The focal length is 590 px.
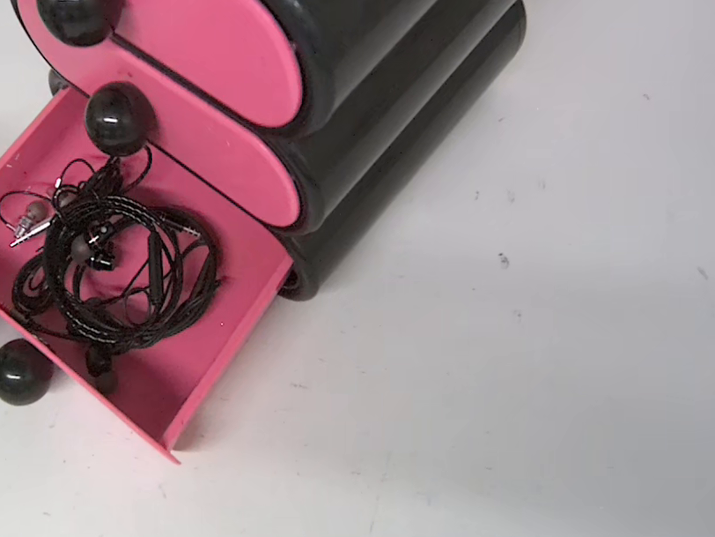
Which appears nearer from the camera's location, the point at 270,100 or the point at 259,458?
the point at 270,100

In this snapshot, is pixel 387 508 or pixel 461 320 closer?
pixel 387 508

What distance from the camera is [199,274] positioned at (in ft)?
0.988

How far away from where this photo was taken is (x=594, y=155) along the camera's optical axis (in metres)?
0.383

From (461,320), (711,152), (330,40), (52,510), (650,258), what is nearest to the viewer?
(330,40)

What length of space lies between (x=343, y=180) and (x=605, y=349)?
165 millimetres

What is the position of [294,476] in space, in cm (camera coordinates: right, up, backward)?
(-3.1, -9.0, -27.8)

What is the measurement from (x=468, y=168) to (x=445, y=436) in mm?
147

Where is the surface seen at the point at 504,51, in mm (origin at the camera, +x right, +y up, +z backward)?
(72, 107, -348)

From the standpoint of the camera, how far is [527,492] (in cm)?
29.0

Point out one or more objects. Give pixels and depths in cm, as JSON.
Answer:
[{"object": "table", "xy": [623, 384], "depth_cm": 31.9}]

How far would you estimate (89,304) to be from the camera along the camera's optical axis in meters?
0.285

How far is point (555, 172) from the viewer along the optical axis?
374 millimetres

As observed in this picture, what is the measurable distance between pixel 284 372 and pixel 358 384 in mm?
36

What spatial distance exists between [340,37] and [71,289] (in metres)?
0.197

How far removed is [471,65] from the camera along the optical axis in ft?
1.072

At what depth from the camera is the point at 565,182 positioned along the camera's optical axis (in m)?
0.372

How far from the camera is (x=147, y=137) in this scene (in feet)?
0.813
